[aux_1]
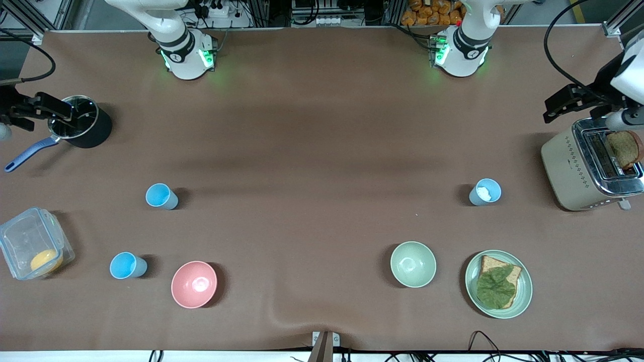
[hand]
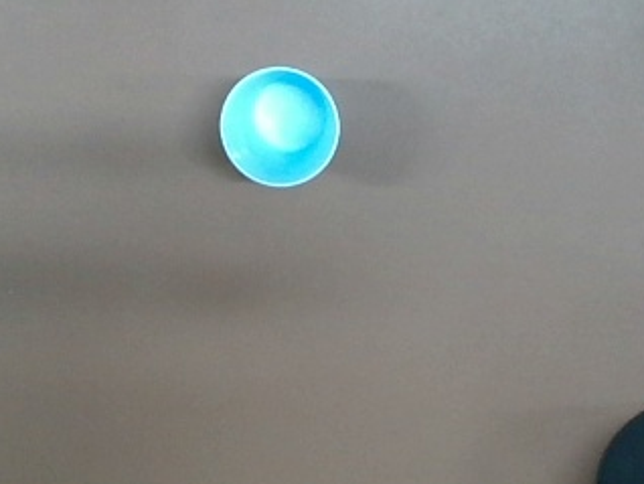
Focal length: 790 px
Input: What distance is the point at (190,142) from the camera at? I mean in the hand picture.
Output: 23.2 inches.
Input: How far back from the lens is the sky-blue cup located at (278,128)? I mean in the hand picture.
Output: 22.7 inches.
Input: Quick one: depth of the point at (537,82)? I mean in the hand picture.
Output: 22.3 inches.
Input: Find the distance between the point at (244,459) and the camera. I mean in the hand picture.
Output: 25.7 inches.
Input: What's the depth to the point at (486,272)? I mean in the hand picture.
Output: 23.8 inches.
